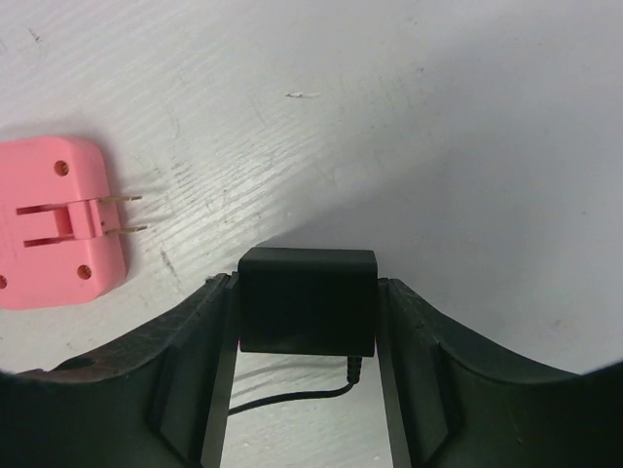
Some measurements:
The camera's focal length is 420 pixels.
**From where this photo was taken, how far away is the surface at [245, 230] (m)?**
0.17 m

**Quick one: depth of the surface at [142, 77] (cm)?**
16 cm

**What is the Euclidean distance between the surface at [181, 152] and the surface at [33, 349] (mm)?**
113 mm

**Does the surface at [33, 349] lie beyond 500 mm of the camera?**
No

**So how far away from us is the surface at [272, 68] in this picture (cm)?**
16 cm

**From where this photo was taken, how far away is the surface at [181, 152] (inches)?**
7 in

